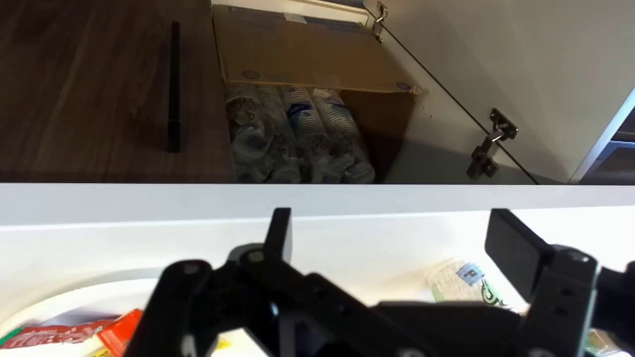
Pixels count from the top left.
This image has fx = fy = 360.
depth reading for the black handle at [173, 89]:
34 cm
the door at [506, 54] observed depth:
55 cm
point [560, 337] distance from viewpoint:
7 cm
